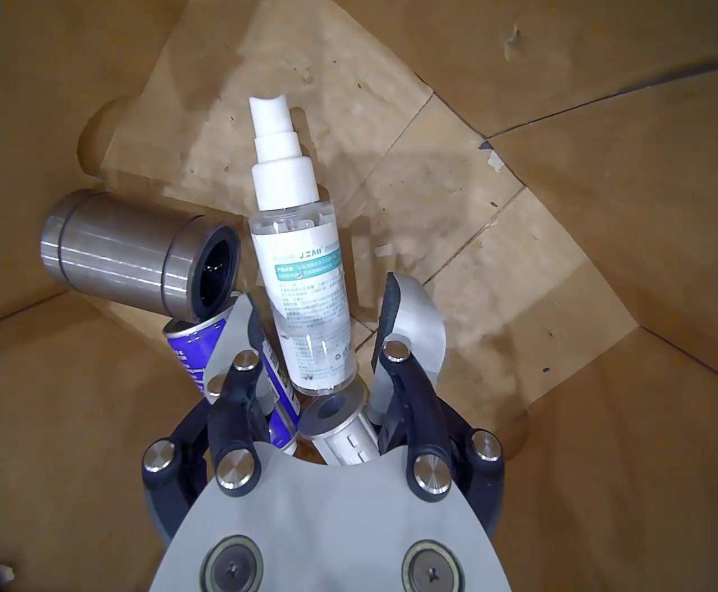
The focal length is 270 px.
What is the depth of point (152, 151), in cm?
13.8
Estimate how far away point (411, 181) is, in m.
0.13
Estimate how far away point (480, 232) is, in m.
0.13
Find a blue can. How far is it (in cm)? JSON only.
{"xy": [193, 344], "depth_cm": 12.5}
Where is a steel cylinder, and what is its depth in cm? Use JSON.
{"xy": [153, 258], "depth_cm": 11.3}
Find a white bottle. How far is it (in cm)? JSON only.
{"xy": [295, 237], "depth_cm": 10.9}
